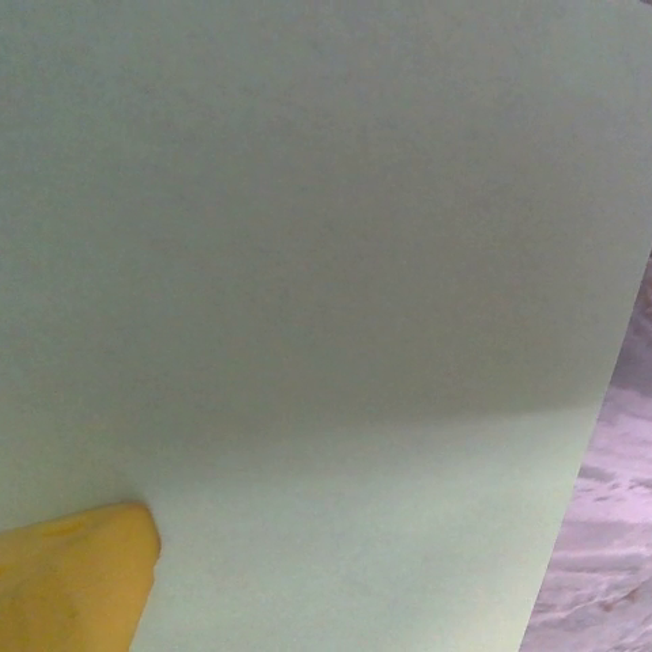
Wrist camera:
<question>How far apart sideways are the gripper tips and the paper @ (306, 258), and in what direction? Measure in inches.</question>
<answer>0.7 inches left</answer>
<question>What up/down adjustment of the end effector, in its own frame, centers it on the paper @ (306, 258)? Measure in inches.</question>
<answer>1.7 inches up</answer>
<question>How far must the end effector move forward until its tips are level with the paper @ (306, 258)? Measure in inches.</question>
<answer>0.6 inches</answer>
